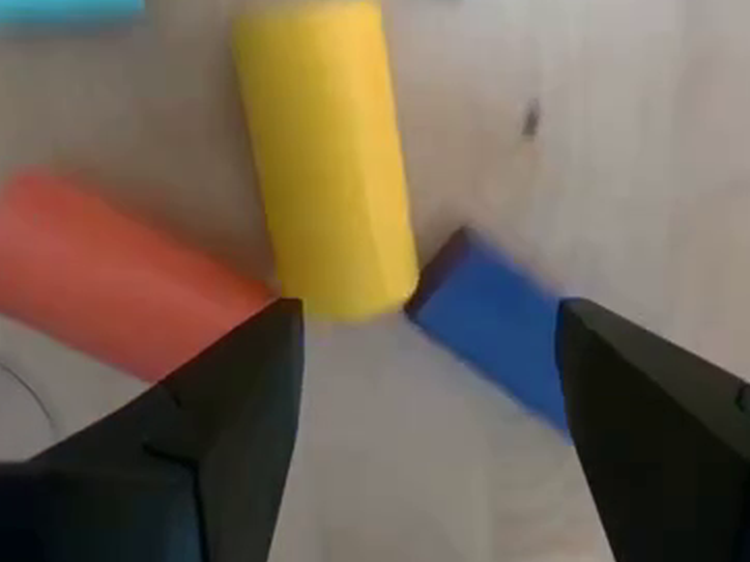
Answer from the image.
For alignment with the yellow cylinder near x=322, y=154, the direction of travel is left.
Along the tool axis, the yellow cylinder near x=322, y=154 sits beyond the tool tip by 2.2 cm.
